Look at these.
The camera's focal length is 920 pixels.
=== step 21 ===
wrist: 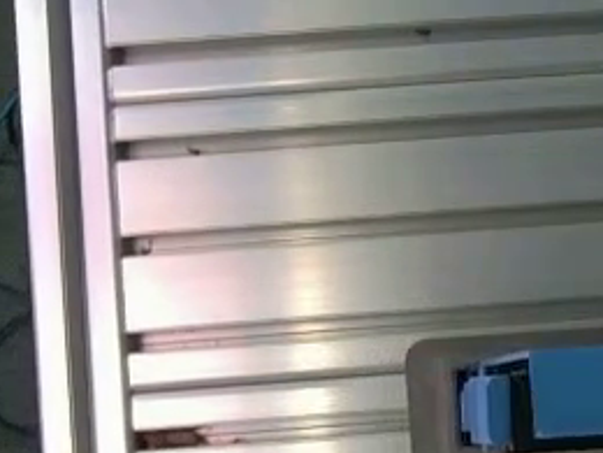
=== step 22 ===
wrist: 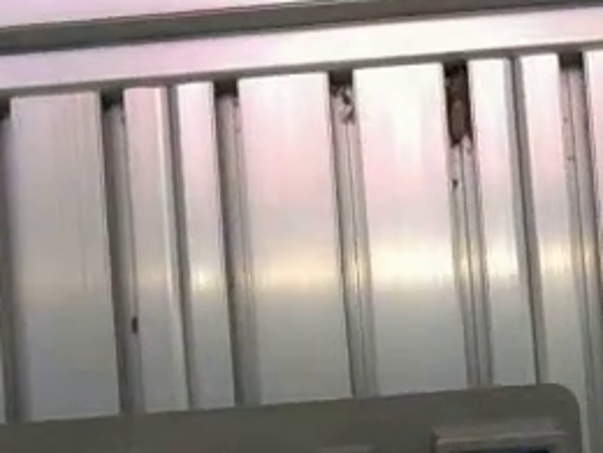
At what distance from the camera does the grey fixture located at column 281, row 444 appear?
About 0.304 m.

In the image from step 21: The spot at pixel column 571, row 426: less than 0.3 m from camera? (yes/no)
Yes.

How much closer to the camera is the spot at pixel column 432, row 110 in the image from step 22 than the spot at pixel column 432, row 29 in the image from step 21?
0.077 m.

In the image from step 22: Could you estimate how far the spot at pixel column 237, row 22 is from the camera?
About 0.346 m.

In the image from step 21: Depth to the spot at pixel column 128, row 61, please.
About 0.416 m.

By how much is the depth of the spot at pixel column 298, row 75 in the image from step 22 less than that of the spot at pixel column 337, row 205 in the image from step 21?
0.056 m.

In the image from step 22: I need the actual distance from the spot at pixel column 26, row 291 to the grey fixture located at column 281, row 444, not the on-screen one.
About 0.105 m.

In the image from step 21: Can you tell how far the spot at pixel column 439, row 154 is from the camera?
About 0.388 m.

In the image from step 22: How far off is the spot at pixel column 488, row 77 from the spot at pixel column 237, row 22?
About 0.091 m.

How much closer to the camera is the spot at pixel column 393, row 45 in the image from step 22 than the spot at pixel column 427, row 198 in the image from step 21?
0.056 m.

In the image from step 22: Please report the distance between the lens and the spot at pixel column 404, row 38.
About 0.329 m.

